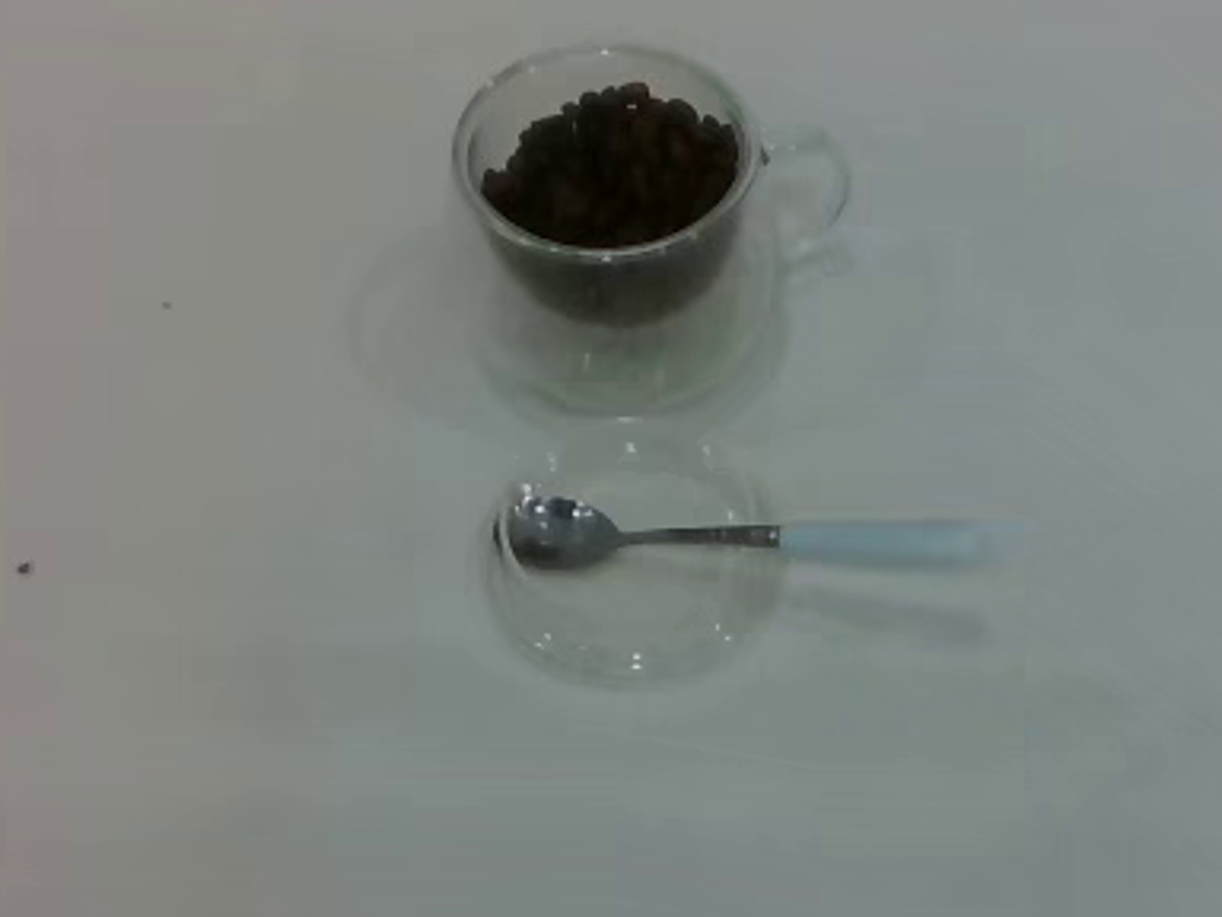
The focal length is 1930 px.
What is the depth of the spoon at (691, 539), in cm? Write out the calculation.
Real size ~ 14.1 cm
Opposite edges: (497, 525), (973, 561)
Size in pixels = sqrt((973 - 497)**2 + (561 - 525)**2) = 477 px
Depth = focal length * real size / size in pixels = 1930 * 14.1 / 477 = 57.1 cm
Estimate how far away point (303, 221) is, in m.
0.647
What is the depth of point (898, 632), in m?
0.562
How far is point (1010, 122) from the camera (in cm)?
67.2
